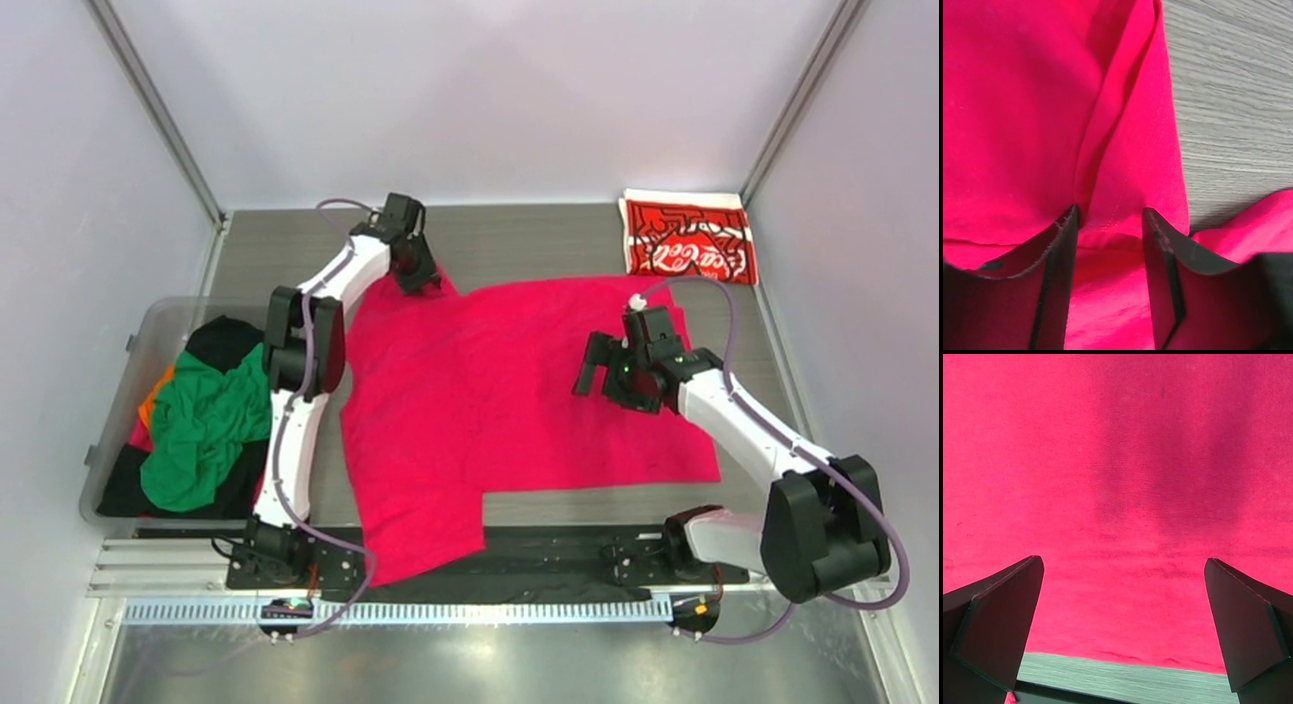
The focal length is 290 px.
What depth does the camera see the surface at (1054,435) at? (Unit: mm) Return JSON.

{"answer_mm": 199}

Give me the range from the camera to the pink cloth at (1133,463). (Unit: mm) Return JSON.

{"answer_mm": 187}

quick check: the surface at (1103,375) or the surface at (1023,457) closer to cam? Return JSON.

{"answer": "surface at (1103,375)"}

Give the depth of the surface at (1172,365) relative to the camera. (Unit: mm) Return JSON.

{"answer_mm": 158}

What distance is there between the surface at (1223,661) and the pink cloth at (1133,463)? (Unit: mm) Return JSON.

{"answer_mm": 173}

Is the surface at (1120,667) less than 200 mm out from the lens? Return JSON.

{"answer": false}

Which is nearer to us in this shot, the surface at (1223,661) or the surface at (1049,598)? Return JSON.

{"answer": "surface at (1223,661)"}

